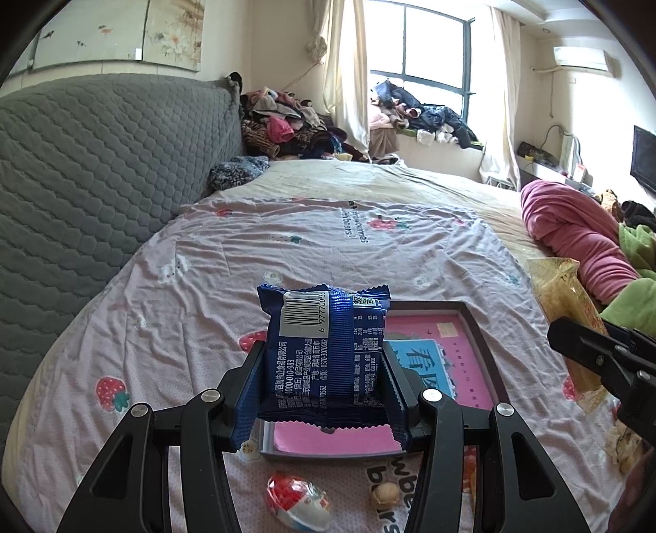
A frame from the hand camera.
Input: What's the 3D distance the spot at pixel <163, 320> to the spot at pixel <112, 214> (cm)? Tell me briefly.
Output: Estimated: 39.2 cm.
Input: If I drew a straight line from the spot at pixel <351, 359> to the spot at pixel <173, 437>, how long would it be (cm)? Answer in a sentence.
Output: I'd say 7.7 cm.
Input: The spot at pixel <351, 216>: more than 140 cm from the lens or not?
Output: No
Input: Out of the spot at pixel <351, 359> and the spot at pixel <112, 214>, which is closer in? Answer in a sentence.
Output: The nearer one is the spot at pixel <351, 359>.
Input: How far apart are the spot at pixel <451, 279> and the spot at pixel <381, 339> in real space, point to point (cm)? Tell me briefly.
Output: Around 42.0 cm, point to point.
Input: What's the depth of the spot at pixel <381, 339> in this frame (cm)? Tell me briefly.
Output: 11.0 cm.
